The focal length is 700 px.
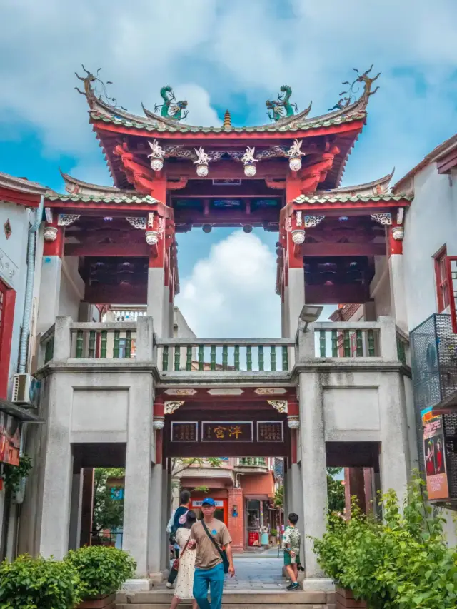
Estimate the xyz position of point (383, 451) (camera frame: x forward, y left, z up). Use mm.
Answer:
(12195, -2697, -2566)

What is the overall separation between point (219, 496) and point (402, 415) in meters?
26.1

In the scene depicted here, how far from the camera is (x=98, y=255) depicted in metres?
16.1

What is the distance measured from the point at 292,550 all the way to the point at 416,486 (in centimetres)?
386

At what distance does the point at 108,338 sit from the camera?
14.0m

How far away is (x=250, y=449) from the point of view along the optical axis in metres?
15.7

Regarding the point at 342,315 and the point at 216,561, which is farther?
the point at 342,315

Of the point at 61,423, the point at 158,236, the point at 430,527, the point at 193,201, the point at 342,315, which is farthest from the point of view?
the point at 342,315

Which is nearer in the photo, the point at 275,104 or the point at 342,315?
the point at 275,104

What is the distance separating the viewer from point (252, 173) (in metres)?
16.0

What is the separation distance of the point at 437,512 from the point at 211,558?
4659 mm

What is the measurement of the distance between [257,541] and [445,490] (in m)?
29.3

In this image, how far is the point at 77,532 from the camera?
15859mm

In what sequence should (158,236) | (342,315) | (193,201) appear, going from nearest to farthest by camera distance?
(158,236), (193,201), (342,315)

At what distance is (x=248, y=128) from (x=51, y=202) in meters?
4.79

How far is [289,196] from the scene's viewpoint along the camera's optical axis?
638 inches

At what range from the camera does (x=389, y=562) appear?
6824 millimetres

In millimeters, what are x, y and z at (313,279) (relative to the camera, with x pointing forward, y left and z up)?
(18656, -2258, 667)

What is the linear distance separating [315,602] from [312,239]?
8.45m

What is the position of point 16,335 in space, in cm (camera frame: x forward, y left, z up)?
(1283, 389, -58)

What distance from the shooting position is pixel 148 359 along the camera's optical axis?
1266cm

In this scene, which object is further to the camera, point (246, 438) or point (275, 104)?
point (275, 104)

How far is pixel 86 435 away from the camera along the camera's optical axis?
12383 millimetres
